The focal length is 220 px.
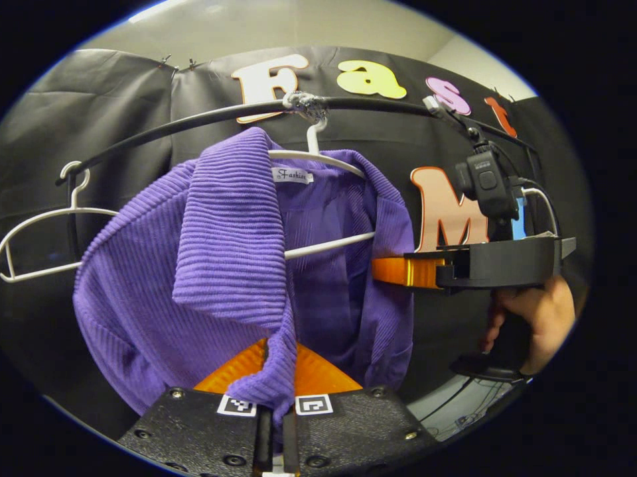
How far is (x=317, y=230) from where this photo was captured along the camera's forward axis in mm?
200

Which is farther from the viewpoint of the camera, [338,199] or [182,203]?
[338,199]

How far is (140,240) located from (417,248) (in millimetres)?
570

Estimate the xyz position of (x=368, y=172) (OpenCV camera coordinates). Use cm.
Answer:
(5.4, -7.6, 20.5)

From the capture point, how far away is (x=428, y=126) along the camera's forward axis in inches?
19.41

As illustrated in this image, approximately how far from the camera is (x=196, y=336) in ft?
0.34

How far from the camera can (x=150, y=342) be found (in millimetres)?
83

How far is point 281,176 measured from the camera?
0.533 ft

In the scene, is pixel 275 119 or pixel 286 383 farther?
pixel 275 119

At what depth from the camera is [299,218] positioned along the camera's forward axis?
18.8cm

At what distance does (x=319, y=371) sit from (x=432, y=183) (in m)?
0.55

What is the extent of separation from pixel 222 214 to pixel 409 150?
56.4 cm

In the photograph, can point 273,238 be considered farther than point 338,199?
No

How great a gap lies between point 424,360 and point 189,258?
82.2 centimetres

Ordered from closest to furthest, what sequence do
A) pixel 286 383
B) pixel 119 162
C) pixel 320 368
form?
pixel 286 383, pixel 320 368, pixel 119 162

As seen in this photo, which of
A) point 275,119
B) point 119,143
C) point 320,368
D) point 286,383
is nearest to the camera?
point 286,383

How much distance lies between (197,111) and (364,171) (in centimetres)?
64.6

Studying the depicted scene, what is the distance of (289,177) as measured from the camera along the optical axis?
170 mm

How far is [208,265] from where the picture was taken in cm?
8.4

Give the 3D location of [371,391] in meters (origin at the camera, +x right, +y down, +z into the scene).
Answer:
(0.027, 0.072, 0.065)

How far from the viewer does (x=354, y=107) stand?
184 mm

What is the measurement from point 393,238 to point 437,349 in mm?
671

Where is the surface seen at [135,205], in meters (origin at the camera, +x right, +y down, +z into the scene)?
(-0.099, -0.022, 0.083)
